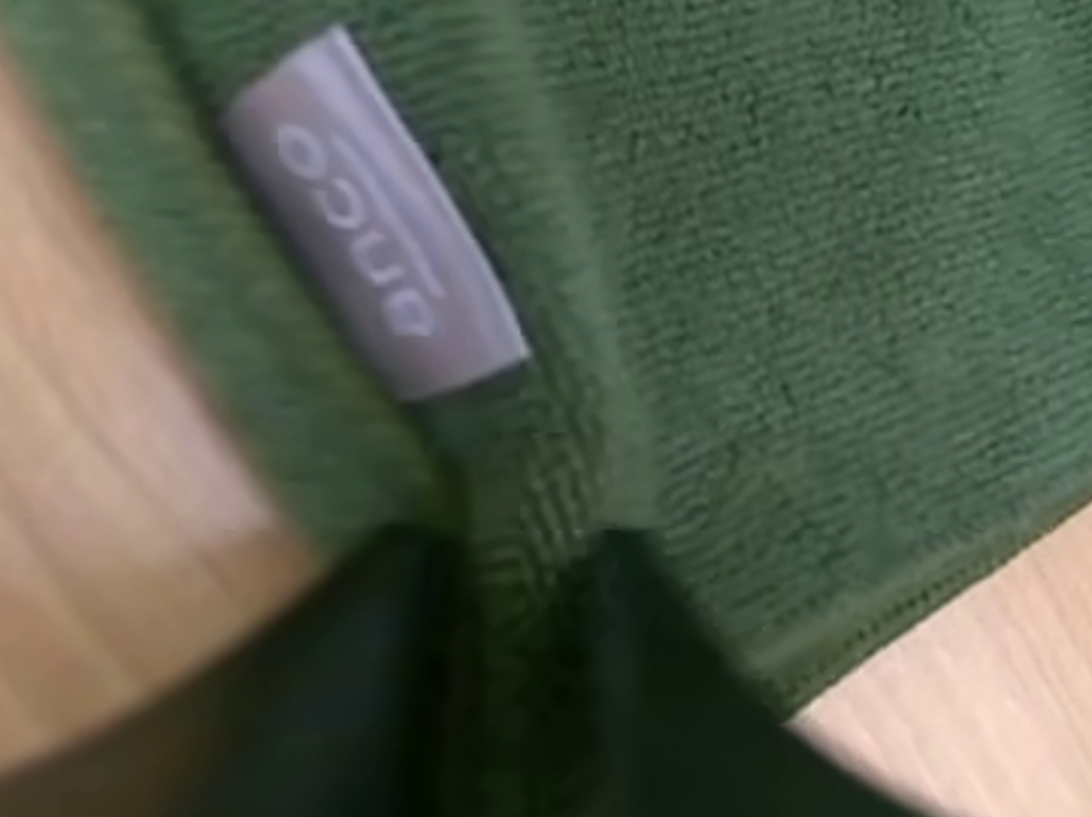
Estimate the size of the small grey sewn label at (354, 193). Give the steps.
Physical size ≈ 3.6 cm
Opposite edges: (275, 67), (474, 385)
Apparent size = sqrt((474 - 275)^2 + (385 - 67)^2) = 375 px
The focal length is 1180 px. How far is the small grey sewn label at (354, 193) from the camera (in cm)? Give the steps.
Depth = focal length * physical size / apparent size = 1180 * 3.6 / 375 = 11.3 cm
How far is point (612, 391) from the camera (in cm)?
12.5
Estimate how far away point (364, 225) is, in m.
0.113
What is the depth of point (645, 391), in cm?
12.9
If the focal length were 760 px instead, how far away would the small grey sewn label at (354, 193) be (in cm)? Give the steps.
Depth = focal length * physical size / apparent size = 760 * 3.6 / 375 = 7.3 cm
